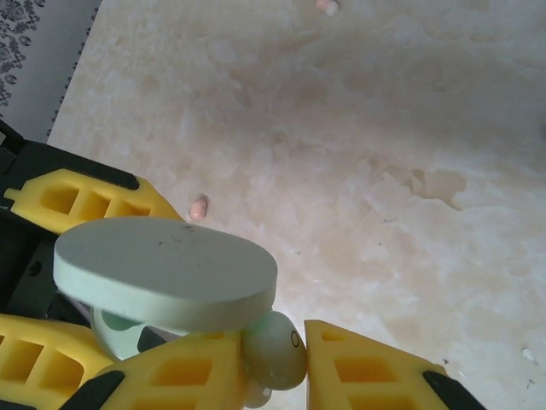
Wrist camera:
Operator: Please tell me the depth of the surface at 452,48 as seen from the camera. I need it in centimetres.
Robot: Roughly 26.4 centimetres
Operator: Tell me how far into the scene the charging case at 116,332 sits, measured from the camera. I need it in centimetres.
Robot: Roughly 9.9 centimetres
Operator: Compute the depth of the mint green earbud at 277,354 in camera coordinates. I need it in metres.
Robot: Roughly 0.079 metres
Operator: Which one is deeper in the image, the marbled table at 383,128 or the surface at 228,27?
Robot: The surface at 228,27
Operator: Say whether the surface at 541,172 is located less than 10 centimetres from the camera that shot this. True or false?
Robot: False
